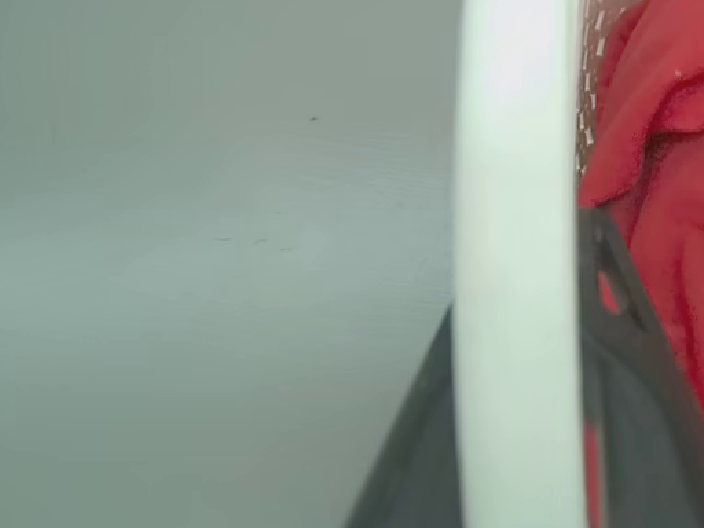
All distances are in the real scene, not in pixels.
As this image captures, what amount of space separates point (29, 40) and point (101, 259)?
0.424ft

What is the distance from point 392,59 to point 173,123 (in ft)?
0.409

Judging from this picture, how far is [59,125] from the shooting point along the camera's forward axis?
0.412 meters

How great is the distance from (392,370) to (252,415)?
0.077 meters

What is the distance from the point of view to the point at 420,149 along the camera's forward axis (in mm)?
386

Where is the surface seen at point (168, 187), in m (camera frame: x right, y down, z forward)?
(-0.095, -0.042, 0.401)

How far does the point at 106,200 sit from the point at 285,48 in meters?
0.126

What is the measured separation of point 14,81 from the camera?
1.367 ft

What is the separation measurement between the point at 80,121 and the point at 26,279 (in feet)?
0.290

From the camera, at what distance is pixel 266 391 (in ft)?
1.293

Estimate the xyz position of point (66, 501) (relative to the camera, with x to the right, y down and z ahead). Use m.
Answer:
(-0.142, 0.122, 0.406)

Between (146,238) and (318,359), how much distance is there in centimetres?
11.2

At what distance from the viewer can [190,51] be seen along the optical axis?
405mm

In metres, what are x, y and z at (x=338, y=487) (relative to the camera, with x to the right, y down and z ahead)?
(-0.005, 0.120, 0.387)

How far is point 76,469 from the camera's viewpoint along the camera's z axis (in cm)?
40.5

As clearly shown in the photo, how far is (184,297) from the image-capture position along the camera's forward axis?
0.399 metres

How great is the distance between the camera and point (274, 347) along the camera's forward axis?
0.394 m

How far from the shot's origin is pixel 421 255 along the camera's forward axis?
38.3 cm
